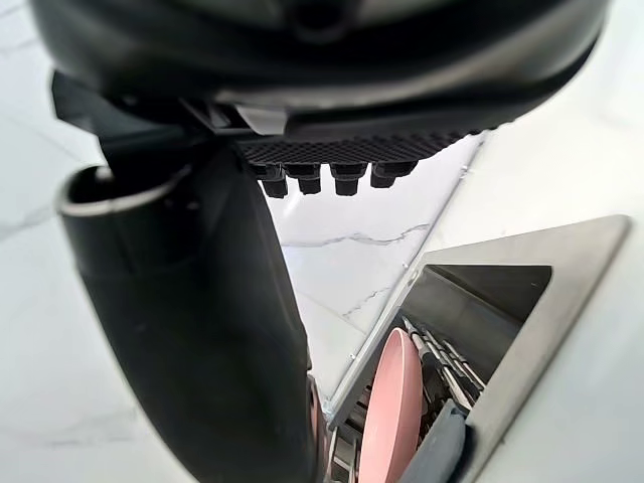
depth of point (554, 418) (centimetres)	8.1
point (266, 141) camera depth (centimetres)	6.5
less depth (point (567, 327) vs point (362, 302))	point (567, 327)
range offset point (375, 236) behind point (334, 159) (centimetres)	49.9
point (375, 236)–point (362, 302) distance (centimetres)	12.9
camera depth of point (524, 391) (centimetres)	9.5
